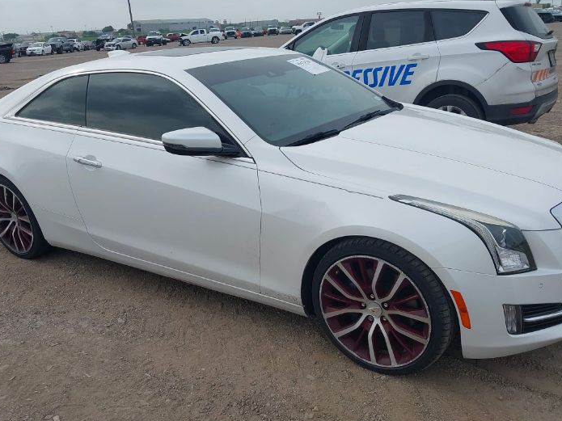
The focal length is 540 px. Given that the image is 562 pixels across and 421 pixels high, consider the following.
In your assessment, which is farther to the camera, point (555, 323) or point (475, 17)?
point (475, 17)

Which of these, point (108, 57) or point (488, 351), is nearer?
point (488, 351)

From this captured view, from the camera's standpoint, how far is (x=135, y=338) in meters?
3.31

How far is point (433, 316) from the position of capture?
2492 mm

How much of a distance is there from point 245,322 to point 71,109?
76.0 inches

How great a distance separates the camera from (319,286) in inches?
110

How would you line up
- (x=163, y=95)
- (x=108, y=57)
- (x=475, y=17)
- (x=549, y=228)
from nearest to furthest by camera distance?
(x=549, y=228) < (x=163, y=95) < (x=108, y=57) < (x=475, y=17)

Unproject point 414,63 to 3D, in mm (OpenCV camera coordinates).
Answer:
(1543, -1700, 6264)

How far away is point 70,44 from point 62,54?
6255 mm

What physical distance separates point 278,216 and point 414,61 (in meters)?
4.18

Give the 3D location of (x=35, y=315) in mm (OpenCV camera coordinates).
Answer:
(-1665, 712, 3633)

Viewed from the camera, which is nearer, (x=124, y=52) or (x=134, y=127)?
(x=134, y=127)

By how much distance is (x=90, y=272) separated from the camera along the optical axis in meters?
4.19

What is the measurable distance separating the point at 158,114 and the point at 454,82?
390cm

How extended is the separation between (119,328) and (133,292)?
17.8 inches

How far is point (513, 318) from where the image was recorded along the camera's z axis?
241 cm

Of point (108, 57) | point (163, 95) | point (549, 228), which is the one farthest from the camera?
point (108, 57)

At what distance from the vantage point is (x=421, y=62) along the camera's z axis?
6221 mm

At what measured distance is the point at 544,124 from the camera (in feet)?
27.0

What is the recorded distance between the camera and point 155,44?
192ft

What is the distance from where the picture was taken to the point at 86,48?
184 feet

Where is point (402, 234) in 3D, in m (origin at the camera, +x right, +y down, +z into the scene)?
(0.55, 0.11, 2.45)

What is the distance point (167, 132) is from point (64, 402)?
5.21 feet
